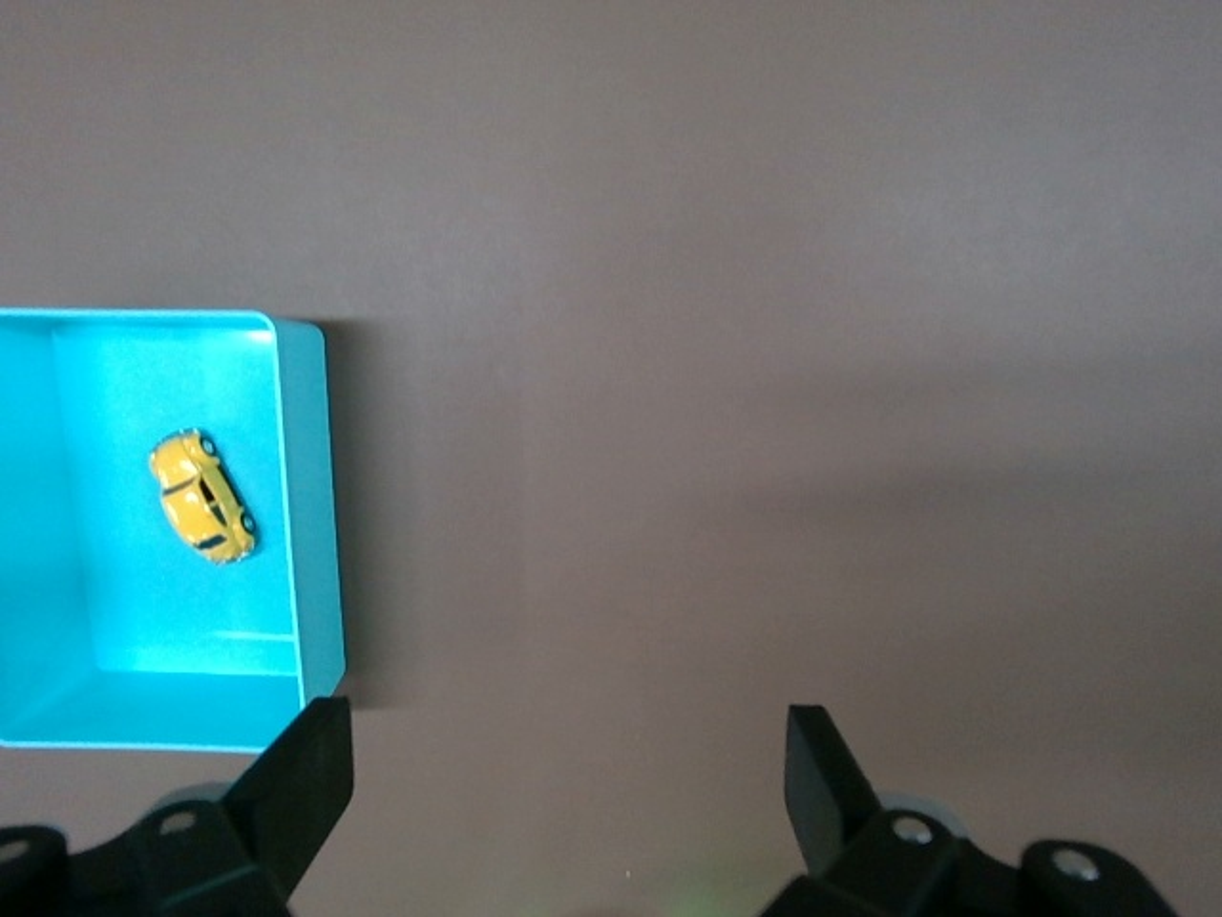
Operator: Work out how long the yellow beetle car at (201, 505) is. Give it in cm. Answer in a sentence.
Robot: The longest measurement of the yellow beetle car at (201, 505) is around 11.1 cm.
